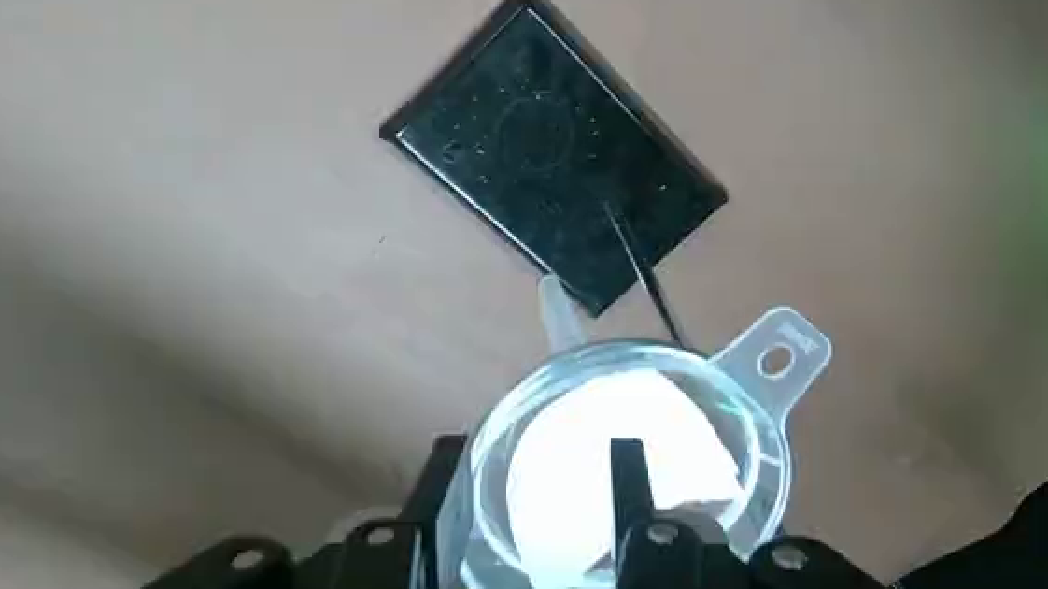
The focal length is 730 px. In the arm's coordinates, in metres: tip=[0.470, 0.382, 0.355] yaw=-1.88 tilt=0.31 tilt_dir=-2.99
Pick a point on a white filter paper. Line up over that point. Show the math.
White filter paper: pixel (559, 503)
Spot straight below the gripper: (536, 412)
Error right in the picture ≈ 0.004 m
Error up in the picture ≈ -0.024 m
Picture right, in the arm's axes = (cos(yaw), sin(yaw)) = (cos(-1.88), sin(-1.88)) = (-0.304, -0.953)
Picture up, in the arm's axes = (-sin(yaw), cos(yaw)) = (0.953, -0.304)
Move = error right * picture right + error up * picture up = 0.004 * (-0.304, -0.953) + (-0.024) * (0.953, -0.304) = (-0.024, 0.003) m
Target = tip + move = (0.470, 0.382) + (-0.024, 0.003) = (0.446, 0.385) m
Distance to move = sqrt((-0.024)^2 + 0.003^2) = 0.024 m
Already lined up (within 0.02 m)? 0.024 >= 0.02, so no
